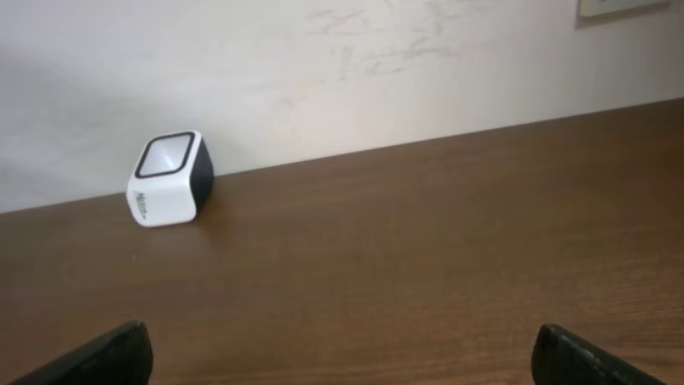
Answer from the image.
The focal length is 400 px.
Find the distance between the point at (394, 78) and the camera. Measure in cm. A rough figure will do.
58 centimetres, roughly.

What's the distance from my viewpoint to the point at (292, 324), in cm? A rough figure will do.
Maybe 33 centimetres.

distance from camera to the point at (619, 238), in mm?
Close to 354 millimetres.

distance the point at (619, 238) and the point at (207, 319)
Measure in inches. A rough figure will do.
It's about 15 inches.

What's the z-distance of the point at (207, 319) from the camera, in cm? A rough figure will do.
35 centimetres.

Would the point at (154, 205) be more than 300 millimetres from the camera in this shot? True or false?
True

